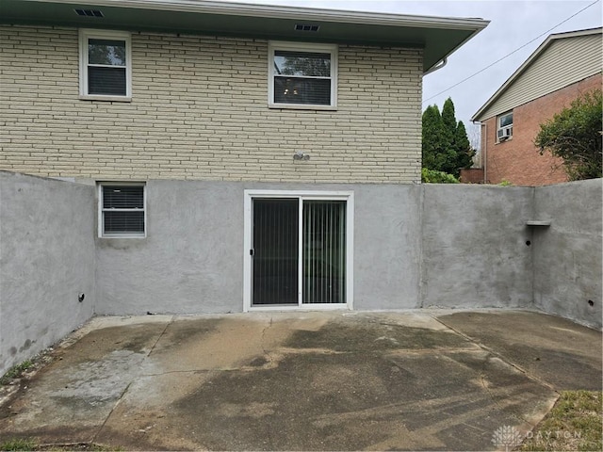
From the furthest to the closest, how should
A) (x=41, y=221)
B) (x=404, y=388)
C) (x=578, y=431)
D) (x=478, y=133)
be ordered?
1. (x=478, y=133)
2. (x=41, y=221)
3. (x=404, y=388)
4. (x=578, y=431)

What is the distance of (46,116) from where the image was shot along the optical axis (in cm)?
613

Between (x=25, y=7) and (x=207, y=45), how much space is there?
9.23 feet

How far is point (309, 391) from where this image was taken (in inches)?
142

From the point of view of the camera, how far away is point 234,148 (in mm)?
6500

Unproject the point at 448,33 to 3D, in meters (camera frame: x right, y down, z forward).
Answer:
(2.68, -3.50, 6.54)

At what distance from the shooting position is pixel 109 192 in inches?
252

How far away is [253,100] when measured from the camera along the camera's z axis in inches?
258

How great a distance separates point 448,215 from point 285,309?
358 cm

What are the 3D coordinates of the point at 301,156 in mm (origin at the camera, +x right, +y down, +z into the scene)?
(-9, -1272, 6625)

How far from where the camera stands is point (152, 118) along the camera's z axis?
634 cm

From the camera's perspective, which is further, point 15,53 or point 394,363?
point 15,53

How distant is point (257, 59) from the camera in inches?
258

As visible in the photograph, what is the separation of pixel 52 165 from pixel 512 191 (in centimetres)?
842

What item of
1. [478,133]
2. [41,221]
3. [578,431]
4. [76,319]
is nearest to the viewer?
[578,431]

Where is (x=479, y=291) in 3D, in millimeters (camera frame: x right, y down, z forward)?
(3448, 1271, 7000)

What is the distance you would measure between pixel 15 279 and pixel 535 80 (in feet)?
59.5

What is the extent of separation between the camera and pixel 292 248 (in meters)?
6.63

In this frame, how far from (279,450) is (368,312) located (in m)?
4.15

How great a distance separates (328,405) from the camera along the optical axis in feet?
11.0

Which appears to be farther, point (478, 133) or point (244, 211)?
point (478, 133)

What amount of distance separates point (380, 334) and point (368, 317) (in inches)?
35.2

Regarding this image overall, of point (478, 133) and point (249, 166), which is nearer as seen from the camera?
point (249, 166)
